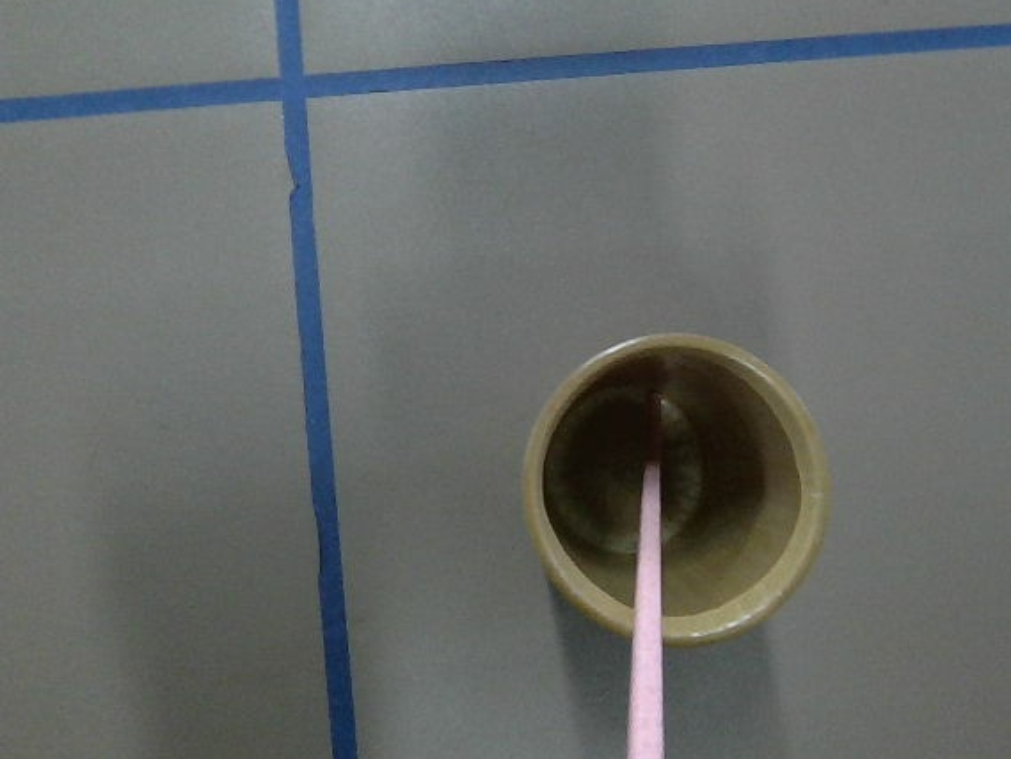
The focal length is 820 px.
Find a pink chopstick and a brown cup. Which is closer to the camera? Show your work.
Pink chopstick: pixel (645, 704), depth ≈ 15.9 cm
Brown cup: pixel (752, 548), depth ≈ 25.4 cm
Comparison: 15.9 < 25.4
Closer to the camera: pink chopstick
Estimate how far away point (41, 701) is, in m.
0.331
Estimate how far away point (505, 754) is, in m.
0.340
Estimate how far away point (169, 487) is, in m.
0.338
